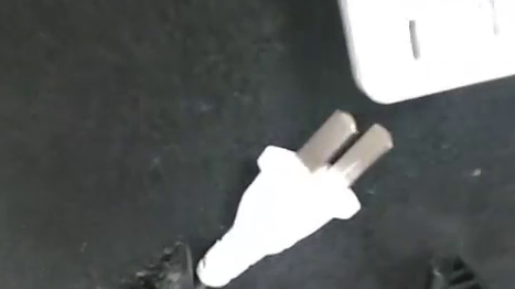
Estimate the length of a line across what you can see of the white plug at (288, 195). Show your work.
Actual span ≈ 2.3 cm
Edge pixels: (264, 150), (309, 234)
Span in the image = sqrt((309 - 264)^2 + (234 - 150)^2) = 95 px
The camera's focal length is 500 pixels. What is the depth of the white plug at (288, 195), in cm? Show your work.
Distance = focal length * actual span / span in the image = 500 * 2.3 / 95 = 12.1 cm
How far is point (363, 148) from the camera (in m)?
0.108
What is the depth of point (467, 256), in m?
0.124
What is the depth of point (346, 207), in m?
0.115
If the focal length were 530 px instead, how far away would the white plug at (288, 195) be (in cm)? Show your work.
Distance = focal length * actual span / span in the image = 530 * 2.3 / 95 = 12.8 cm
